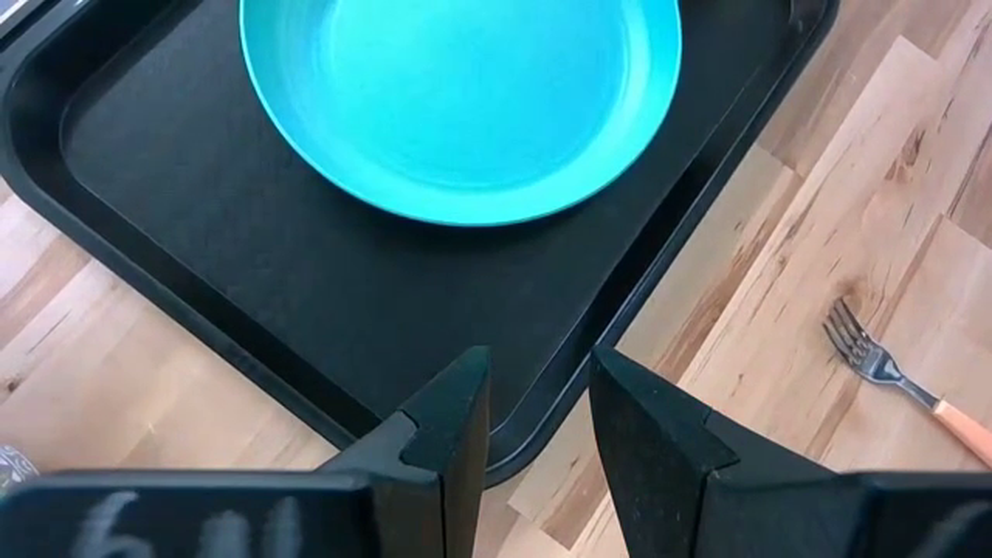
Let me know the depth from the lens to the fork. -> 31.7 cm
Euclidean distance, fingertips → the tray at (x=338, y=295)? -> 20.4 cm
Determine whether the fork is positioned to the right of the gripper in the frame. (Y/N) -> Y
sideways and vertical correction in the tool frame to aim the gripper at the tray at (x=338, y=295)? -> left: 10.2 cm / down: 4.9 cm
